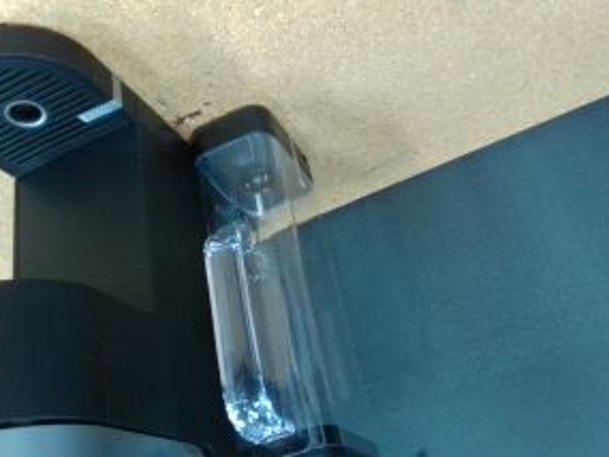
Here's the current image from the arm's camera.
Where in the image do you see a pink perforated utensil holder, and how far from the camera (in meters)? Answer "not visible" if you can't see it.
not visible
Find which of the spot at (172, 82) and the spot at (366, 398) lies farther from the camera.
The spot at (366, 398).
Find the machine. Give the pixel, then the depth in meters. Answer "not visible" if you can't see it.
(63, 238), 0.483 meters
